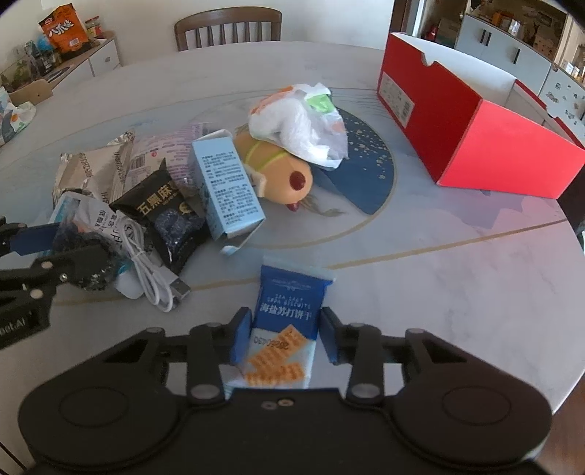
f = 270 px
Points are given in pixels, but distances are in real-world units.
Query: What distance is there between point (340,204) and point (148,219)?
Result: Around 6.0 inches.
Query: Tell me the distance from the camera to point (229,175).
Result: About 7.0 inches.
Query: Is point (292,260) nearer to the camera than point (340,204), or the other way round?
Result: Point (292,260), I think.
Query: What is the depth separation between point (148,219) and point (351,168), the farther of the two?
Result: 3.4 inches, approximately.
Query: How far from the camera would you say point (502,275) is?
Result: Looks like 7.6 inches.
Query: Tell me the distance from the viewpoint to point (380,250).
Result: Around 8.0 inches.
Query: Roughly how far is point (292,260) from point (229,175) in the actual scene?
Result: About 3.0 inches, straight-line.
